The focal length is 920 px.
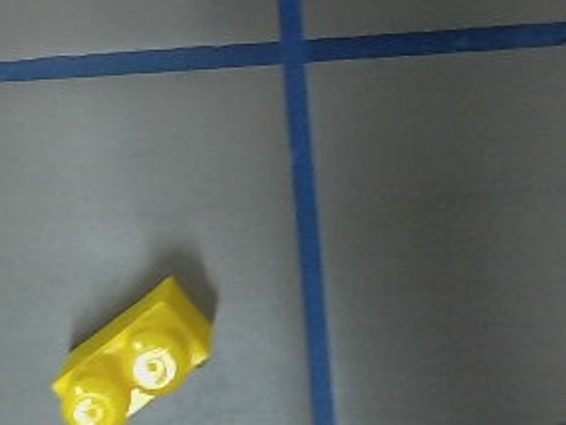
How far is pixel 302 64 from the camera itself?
400 mm

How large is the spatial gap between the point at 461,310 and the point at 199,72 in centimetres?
15.7

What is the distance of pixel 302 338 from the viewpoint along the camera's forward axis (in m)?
0.425

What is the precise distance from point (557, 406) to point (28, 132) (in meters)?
0.266

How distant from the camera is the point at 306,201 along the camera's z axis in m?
0.413

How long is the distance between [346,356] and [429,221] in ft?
0.235

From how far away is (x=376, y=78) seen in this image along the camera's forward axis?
1.320 ft

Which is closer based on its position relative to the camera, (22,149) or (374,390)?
(22,149)

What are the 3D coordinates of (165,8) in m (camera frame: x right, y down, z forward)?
(-0.051, -0.089, 0.394)

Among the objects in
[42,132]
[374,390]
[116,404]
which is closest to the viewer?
[116,404]

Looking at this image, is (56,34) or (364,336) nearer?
(56,34)

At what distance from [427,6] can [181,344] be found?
0.579ft

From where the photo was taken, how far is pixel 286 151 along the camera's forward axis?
40.8cm

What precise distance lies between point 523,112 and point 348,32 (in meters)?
0.083

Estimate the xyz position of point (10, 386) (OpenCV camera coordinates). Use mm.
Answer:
(-125, 80, 427)

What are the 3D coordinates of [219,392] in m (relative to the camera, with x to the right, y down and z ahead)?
(-0.029, 0.081, 0.429)

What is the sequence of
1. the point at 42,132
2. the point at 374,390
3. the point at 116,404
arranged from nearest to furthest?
the point at 116,404
the point at 42,132
the point at 374,390

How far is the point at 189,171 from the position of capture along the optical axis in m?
0.408

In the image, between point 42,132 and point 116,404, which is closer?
point 116,404

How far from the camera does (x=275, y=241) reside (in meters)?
0.416

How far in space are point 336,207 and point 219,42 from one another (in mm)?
90

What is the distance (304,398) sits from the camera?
0.431 metres

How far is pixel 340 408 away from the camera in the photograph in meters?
0.432
